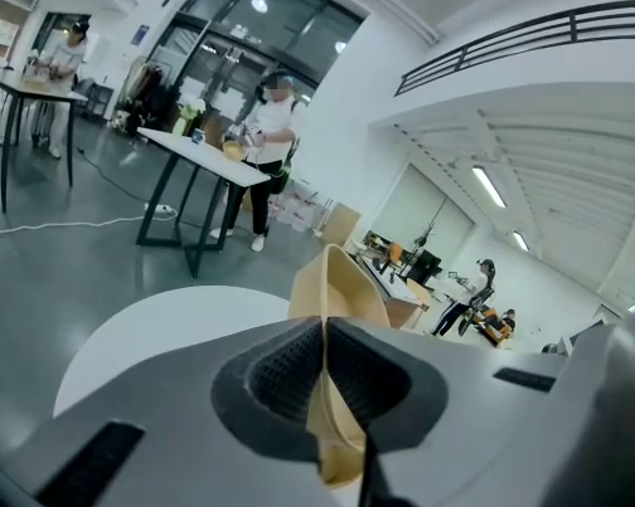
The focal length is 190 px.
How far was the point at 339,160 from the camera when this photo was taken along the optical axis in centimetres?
322.4

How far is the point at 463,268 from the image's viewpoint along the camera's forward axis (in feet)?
17.145

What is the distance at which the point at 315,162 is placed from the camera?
3.162m

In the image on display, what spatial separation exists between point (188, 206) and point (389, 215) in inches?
149.52

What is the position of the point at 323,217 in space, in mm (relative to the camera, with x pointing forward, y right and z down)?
(3388, 102, -660)

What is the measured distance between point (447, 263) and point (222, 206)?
5.992m

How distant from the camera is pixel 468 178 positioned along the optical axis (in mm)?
3121

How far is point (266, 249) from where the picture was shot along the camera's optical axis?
78.77 inches

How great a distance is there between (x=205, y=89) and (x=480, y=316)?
8.428 m

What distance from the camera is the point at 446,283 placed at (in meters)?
5.297

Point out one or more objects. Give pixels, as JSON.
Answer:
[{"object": "railed mezzanine", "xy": [596, 24]}, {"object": "trailing cable", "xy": [19, 228]}]

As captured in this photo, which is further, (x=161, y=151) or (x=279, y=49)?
(x=161, y=151)

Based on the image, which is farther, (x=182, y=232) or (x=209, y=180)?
(x=209, y=180)

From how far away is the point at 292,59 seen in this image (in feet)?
7.669

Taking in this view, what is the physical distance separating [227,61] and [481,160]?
15.612ft

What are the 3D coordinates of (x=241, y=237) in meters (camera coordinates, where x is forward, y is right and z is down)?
(1.923, -0.802, -0.159)

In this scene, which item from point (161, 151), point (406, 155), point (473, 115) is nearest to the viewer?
point (473, 115)

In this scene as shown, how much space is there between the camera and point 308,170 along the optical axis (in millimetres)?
3202
